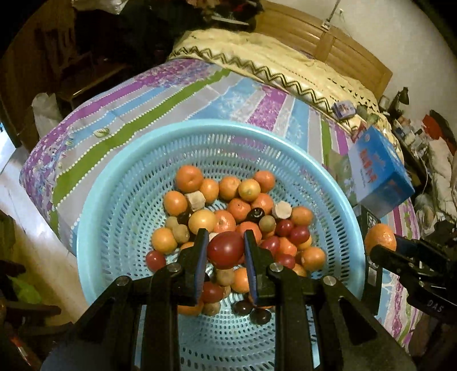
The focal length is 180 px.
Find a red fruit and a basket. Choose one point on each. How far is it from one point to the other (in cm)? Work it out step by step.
Red fruit: pixel (226, 250), depth ≈ 10.7 cm
Basket: pixel (120, 200), depth ≈ 17.9 cm
Difference in the image plane ≈ 12.8 cm
Depth difference = 17.9 - 10.7 = 7.2 cm
Distance = sqrt(difference in the image plane^2 + depth difference^2) = sqrt(12.8^2 + 7.2^2) = 14.7 cm
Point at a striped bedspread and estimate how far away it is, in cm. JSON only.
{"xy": [160, 100], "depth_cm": 41.5}
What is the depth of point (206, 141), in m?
0.265
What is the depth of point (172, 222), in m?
0.237
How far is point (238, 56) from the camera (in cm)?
63.8
